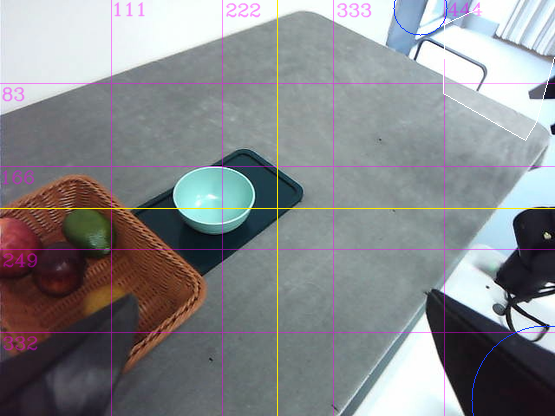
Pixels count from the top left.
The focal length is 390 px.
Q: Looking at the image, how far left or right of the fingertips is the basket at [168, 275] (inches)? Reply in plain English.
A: Measured left/right from the fingertips, the basket at [168, 275] sits 5.9 inches left.
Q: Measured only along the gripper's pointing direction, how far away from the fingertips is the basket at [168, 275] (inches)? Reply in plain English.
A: Depth-wise, along the approach, the basket at [168, 275] lies in front of the fingers by 13.5 inches.
